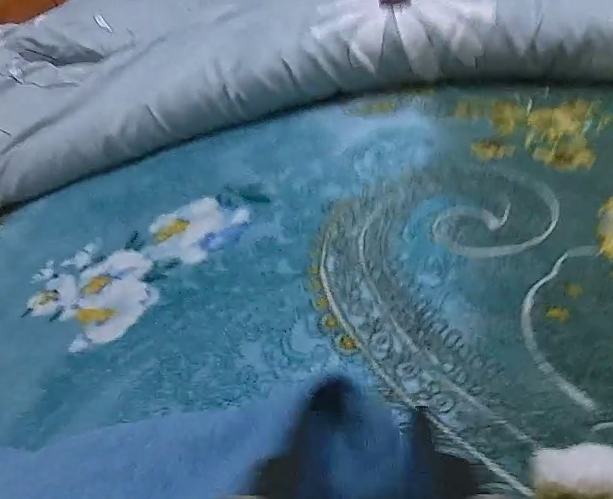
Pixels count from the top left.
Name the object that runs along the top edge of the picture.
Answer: A pale blue-grey quilt
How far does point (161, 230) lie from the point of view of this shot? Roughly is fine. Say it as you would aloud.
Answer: thirty-six centimetres
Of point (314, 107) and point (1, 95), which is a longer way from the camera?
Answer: point (1, 95)
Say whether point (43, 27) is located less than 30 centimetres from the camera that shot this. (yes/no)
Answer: no
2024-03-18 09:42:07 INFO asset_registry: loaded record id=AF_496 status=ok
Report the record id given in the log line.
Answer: The record id is AF_496.
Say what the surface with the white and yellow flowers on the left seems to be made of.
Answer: Soft, plush fabric
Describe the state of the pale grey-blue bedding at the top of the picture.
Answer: Rolled or bunched up
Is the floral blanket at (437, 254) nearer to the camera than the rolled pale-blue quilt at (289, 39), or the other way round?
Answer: the floral blanket
